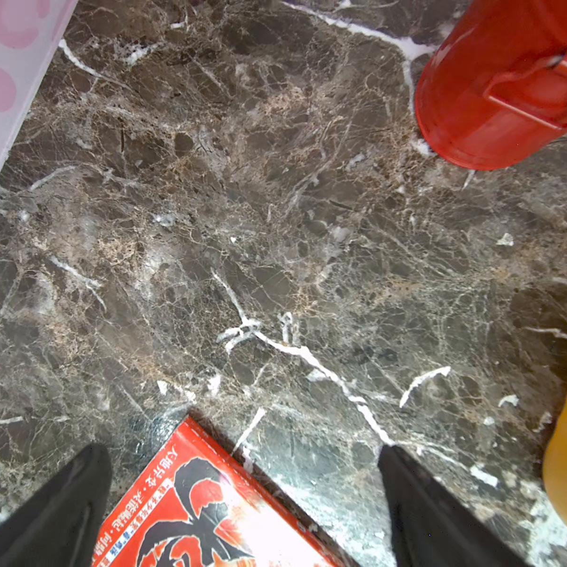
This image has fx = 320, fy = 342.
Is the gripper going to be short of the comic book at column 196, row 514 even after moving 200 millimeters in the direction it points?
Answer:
No.
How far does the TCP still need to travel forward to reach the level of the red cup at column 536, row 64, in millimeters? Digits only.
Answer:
94
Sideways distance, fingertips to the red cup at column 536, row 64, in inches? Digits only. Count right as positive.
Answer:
4.8
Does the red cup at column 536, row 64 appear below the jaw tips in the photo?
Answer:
No.
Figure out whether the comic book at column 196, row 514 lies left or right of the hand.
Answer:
left
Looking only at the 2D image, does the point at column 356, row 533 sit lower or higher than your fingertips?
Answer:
Lower.
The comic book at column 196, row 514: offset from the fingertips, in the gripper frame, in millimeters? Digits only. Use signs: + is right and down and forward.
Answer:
[-32, 140, 63]
